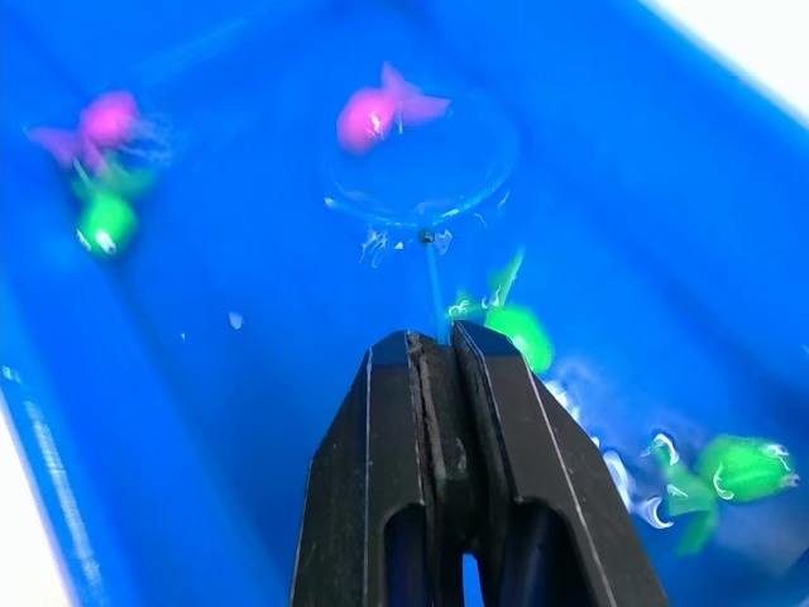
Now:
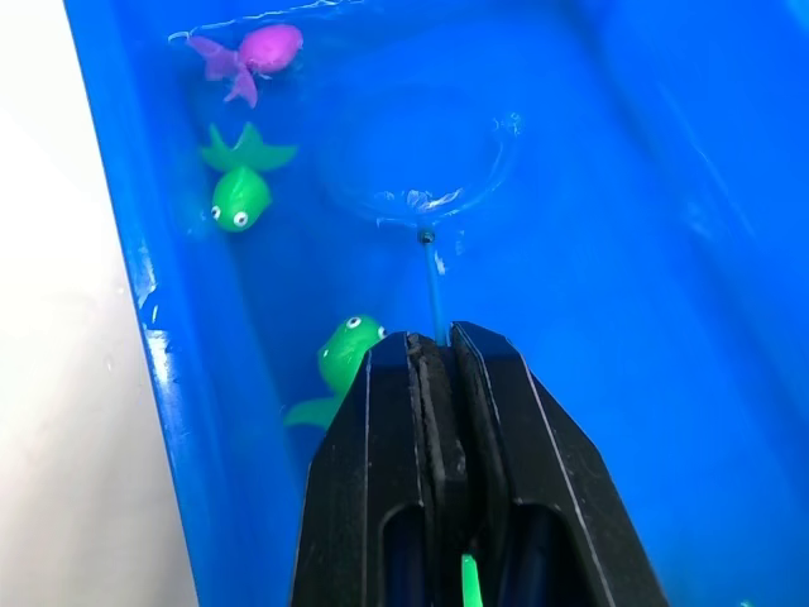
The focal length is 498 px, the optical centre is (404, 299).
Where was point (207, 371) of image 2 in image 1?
[105, 427]
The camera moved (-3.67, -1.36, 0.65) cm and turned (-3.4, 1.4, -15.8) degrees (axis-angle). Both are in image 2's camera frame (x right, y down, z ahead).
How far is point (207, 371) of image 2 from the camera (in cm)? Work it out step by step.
In image 1: (105, 427)
Lens distortion: small
Without the rotation = (105, 427) rotated by (3.4, -1.4, 15.8) degrees = (71, 310)
Parallax in x = 71 - 207 = -136 px
Pixels from centre = 71 - 404 = -333 px
Depth = (focal length · move right - pixels from centre · move ahead) / parallax = (498 · (-3.67) - (-333) · 0.65) / (-136) = (-1827.66 - (-216.45)) / (-136) = -1611.21 / (-136) = 11.8 cm
